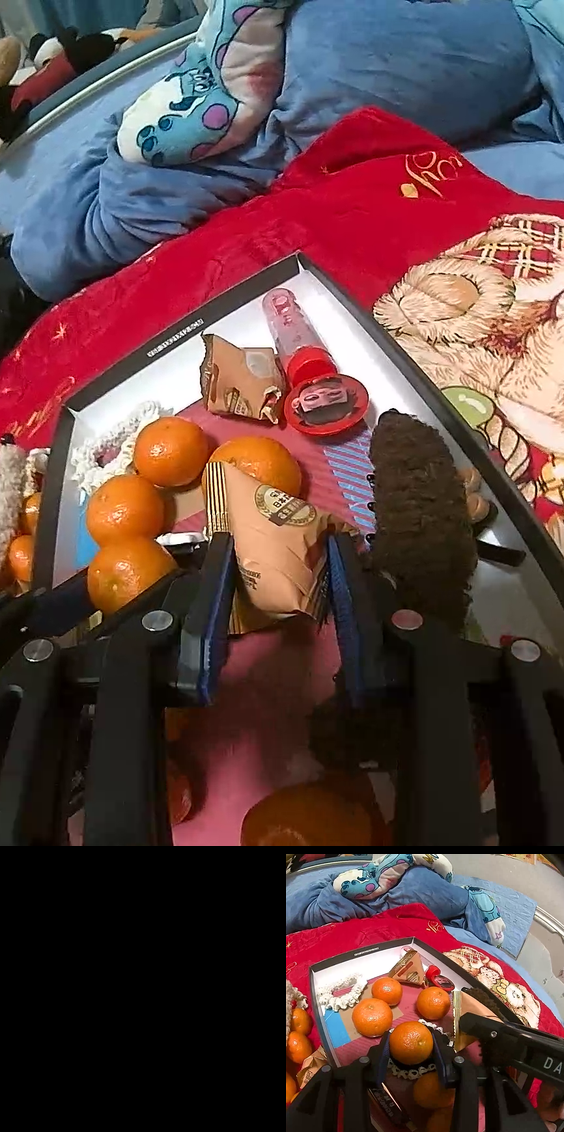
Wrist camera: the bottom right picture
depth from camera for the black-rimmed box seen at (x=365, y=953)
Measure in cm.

21 cm.

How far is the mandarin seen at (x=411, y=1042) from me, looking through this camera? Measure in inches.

4 in.

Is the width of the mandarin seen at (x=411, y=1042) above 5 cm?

No.

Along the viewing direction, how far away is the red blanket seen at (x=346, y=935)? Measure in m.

0.30 m.

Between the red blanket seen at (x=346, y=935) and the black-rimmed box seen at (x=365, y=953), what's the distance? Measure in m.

0.17 m.

